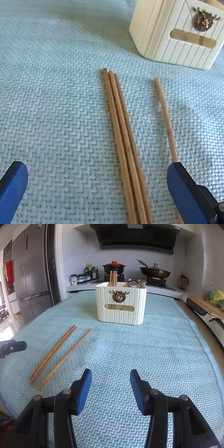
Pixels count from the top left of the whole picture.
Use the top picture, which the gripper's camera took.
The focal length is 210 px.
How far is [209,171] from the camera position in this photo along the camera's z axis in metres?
0.212

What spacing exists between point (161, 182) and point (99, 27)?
31.6 cm

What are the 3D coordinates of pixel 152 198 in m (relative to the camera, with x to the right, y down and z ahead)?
(0.038, 0.079, 0.179)

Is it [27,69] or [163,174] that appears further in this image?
[27,69]

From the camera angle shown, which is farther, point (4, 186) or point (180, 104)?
point (180, 104)

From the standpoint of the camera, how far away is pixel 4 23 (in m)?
0.336

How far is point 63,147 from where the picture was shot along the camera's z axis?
0.644 ft

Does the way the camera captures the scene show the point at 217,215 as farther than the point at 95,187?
No

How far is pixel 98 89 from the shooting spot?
266mm

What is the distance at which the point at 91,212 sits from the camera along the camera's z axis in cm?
15.8

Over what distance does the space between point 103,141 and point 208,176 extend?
123 mm

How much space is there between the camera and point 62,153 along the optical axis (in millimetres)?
192

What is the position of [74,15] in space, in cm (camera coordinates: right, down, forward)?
(-7.9, -20.7, 41.1)

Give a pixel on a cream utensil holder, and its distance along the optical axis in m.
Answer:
(181, 34), 0.312 m

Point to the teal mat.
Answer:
(16, 74)

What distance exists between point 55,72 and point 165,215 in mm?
218

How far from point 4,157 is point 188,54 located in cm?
32.1

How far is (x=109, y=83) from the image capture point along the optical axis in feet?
0.886

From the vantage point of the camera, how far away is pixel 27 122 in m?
0.206
